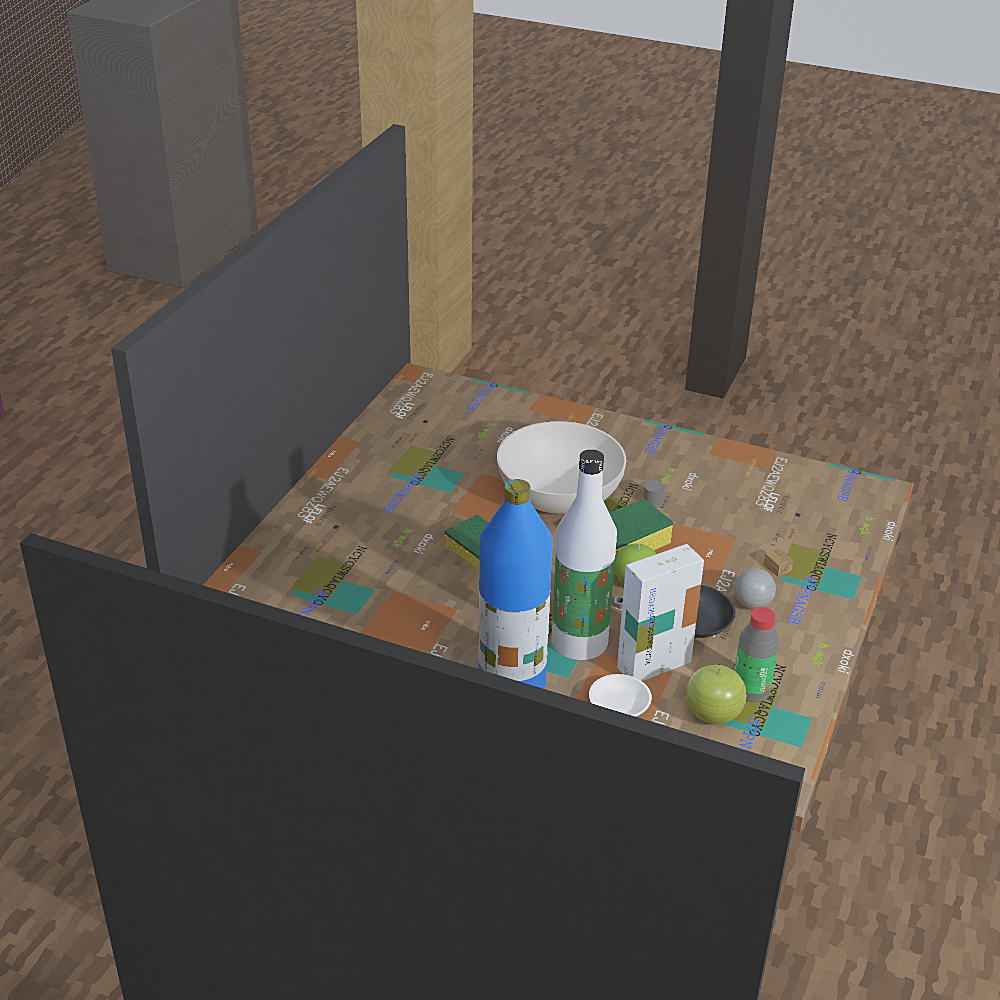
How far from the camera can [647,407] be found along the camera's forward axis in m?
3.956

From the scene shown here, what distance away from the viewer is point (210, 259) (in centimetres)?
455.4

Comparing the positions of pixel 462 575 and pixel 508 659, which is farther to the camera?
pixel 462 575

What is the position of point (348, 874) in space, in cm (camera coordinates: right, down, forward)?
(-18.3, 45.2, 176.4)

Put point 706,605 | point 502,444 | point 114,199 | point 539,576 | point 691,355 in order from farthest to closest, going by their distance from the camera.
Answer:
1. point 114,199
2. point 691,355
3. point 502,444
4. point 706,605
5. point 539,576

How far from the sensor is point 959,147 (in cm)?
541.9

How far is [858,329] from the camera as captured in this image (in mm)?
4316

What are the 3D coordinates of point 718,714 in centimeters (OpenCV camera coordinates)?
(27.0, 26.5, 180.5)

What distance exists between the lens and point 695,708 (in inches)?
71.54

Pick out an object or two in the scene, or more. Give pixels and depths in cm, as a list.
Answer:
- bowl (621, 694): 187.6 cm
- bottle (584, 567): 183.9 cm

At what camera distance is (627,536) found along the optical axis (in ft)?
6.834

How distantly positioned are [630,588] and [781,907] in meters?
1.075

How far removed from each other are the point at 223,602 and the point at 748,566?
833 millimetres

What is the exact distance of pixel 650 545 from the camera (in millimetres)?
2109

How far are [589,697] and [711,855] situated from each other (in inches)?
15.35

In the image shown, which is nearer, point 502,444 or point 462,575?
point 462,575

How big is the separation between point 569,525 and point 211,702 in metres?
0.486

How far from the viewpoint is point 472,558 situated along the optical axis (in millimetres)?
2076
